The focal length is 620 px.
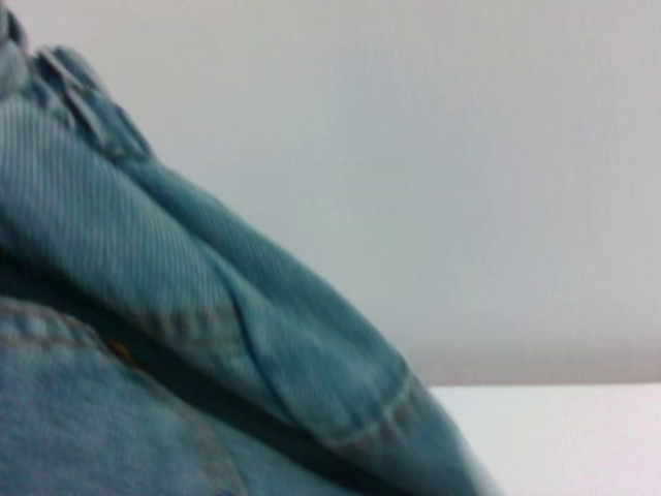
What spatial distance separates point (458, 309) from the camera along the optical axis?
366 mm

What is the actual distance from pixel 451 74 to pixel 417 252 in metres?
0.10

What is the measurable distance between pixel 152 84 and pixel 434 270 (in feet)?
0.66

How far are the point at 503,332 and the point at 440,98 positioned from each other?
0.454 feet

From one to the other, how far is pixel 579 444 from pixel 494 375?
0.09m

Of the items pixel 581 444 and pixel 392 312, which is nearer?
pixel 581 444

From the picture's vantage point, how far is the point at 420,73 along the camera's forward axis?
31.7 centimetres

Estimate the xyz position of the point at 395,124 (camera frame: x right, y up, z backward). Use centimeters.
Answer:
(3.0, 6.7, -33.3)

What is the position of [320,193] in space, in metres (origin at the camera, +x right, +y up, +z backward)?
(-0.010, 0.033, -0.368)

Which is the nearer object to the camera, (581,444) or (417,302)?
(581,444)

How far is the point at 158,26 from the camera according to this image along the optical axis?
357 mm

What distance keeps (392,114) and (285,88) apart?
0.205 ft

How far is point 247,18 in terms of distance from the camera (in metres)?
0.34

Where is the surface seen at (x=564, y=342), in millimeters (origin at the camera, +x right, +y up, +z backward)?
(126, -52, -351)

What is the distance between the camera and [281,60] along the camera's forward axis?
1.116ft

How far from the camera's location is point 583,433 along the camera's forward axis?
11.63 inches

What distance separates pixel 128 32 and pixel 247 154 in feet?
0.32

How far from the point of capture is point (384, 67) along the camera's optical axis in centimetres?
32.2

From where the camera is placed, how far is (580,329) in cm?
34.5

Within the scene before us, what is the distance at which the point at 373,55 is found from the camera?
321mm
